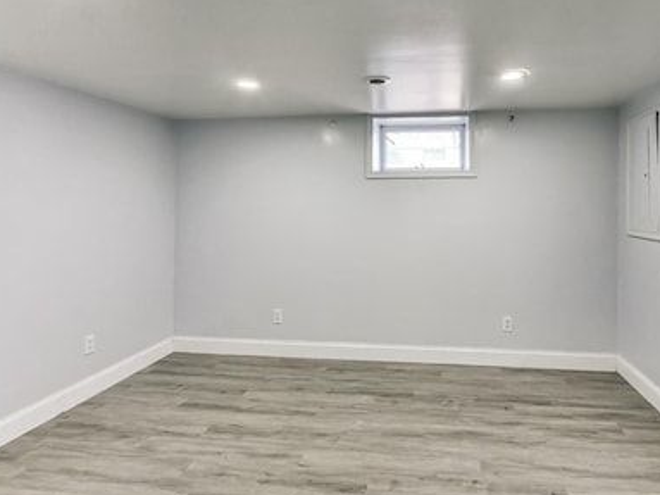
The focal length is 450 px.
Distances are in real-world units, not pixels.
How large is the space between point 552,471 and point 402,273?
2118mm

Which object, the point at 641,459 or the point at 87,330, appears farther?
the point at 87,330

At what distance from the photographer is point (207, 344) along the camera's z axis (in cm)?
452

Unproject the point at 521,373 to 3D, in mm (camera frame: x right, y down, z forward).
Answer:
(1640, 1072, 3595)

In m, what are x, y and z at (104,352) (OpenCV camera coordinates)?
(-1.69, 0.82, 3.75)

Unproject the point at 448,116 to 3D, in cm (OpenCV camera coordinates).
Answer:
(106, -114, 380)

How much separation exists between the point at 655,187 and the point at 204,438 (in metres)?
3.34

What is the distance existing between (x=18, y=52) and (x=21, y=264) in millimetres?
1221

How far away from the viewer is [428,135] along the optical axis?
4032 mm

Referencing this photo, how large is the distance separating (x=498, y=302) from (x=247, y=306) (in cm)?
235

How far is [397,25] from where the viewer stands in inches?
78.9

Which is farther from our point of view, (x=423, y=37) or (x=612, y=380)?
(x=612, y=380)

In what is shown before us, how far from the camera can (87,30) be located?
7.52 ft

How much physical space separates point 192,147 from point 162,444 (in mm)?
2721

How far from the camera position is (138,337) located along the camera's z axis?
13.6ft

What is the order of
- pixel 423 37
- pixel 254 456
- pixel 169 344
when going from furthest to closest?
pixel 169 344 > pixel 254 456 > pixel 423 37

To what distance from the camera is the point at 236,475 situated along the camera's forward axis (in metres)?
2.37

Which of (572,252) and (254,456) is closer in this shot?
(254,456)

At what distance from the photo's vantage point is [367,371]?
3844 millimetres

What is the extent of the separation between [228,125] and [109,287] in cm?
175

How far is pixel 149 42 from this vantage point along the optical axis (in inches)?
94.7

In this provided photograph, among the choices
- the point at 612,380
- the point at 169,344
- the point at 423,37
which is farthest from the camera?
the point at 169,344

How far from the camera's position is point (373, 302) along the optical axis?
411cm
